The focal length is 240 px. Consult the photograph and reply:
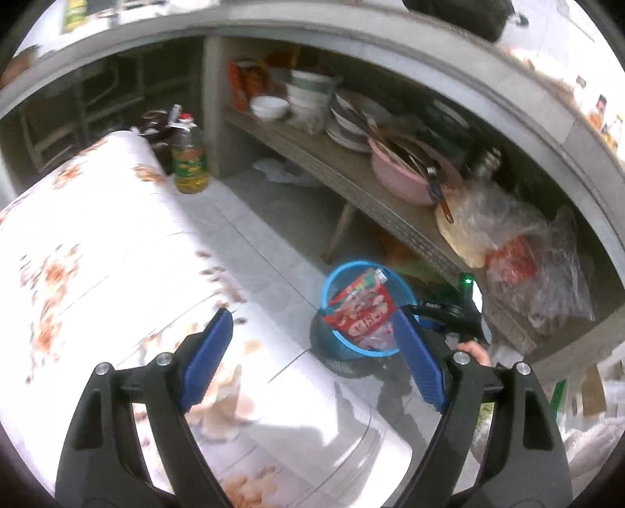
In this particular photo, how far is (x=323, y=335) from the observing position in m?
0.686

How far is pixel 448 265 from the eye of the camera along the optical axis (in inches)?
19.23

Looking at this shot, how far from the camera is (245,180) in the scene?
104.9cm

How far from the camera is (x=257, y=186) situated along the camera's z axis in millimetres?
1037

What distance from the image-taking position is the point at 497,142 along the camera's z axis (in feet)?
1.781

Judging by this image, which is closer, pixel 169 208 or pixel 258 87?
pixel 169 208

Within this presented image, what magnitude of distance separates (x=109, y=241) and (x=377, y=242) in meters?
0.892

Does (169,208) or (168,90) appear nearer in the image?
(169,208)

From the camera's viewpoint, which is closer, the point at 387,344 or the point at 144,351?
the point at 144,351

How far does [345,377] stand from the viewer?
0.623 metres

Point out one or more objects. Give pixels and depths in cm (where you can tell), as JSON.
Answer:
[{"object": "pink basin", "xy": [399, 176], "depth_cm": 50.4}, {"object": "flowered cloth", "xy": [77, 250]}, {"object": "oil bottle", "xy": [189, 156], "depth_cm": 80.2}, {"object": "low shelf", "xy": [352, 171], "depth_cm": 60.1}]

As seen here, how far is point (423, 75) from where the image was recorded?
29.0 centimetres

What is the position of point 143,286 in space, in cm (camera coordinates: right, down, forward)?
(-17.3, 3.8, 19.7)

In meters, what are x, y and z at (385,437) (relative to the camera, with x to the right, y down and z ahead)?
(0.067, 0.175, 0.165)

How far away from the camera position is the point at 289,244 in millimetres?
875

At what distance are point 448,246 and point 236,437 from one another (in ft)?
1.781

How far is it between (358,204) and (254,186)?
606mm

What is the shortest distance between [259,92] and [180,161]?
0.407 meters
